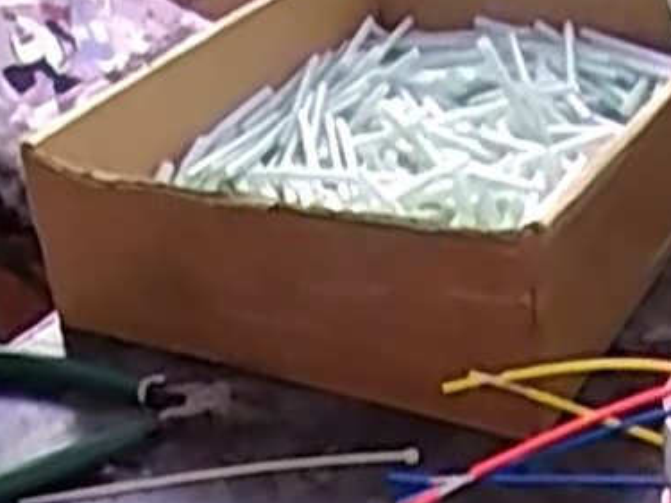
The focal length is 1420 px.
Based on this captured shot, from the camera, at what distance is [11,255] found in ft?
4.183

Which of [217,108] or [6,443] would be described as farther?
[217,108]

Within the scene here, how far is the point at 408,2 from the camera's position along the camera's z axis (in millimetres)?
806

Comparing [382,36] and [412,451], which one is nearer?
[412,451]

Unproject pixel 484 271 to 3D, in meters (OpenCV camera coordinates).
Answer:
(0.052, 0.007, 0.495)

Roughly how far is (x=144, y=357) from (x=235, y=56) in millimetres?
192

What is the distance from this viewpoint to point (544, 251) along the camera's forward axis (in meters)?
0.503

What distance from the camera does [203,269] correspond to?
0.581 m

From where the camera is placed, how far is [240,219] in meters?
0.551

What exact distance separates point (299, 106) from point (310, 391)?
0.667ft

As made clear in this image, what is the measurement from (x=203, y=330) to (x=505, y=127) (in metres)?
0.182

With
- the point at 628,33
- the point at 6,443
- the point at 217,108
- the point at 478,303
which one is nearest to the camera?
the point at 478,303

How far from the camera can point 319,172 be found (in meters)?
0.682

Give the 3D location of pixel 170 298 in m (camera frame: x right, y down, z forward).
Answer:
(-0.071, 0.020, 0.611)

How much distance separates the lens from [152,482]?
1.762 ft

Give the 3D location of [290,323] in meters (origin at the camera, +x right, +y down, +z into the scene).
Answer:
(-0.018, 0.029, 0.572)

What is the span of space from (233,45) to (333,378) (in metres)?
0.217

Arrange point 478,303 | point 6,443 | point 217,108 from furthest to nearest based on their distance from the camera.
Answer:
point 217,108 → point 6,443 → point 478,303

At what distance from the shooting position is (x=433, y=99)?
0.734m

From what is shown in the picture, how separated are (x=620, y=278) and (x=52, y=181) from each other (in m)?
0.240

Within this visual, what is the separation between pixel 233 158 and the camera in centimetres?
69.5

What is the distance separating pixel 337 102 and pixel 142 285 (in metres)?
0.177

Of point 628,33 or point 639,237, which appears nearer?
point 639,237
